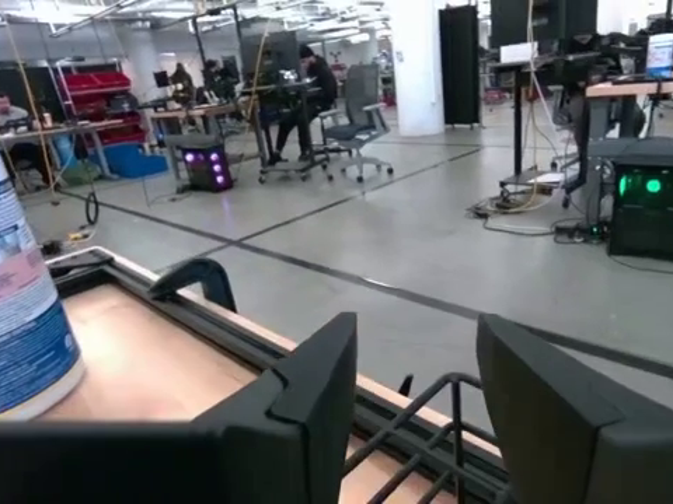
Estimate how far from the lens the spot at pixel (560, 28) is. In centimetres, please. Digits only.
268
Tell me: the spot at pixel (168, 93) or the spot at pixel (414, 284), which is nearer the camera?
spot at pixel (414, 284)
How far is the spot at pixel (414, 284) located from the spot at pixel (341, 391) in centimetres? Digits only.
227
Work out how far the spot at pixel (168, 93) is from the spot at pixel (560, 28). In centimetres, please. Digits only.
462
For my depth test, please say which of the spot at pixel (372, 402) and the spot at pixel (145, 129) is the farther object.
spot at pixel (145, 129)
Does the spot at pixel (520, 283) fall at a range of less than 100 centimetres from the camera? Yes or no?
No
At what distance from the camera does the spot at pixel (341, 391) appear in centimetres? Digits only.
8
